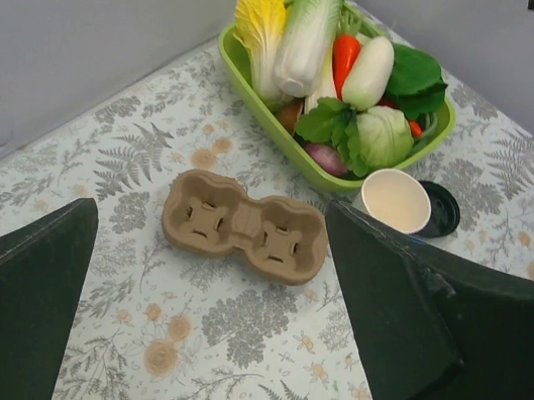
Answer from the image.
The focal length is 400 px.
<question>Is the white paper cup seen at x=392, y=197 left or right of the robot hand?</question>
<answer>Hmm, right.</answer>
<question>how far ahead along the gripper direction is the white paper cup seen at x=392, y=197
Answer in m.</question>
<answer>The white paper cup seen at x=392, y=197: 0.221 m.</answer>
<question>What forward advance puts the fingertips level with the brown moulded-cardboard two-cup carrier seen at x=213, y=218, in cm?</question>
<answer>Roughly 21.1 cm.</answer>
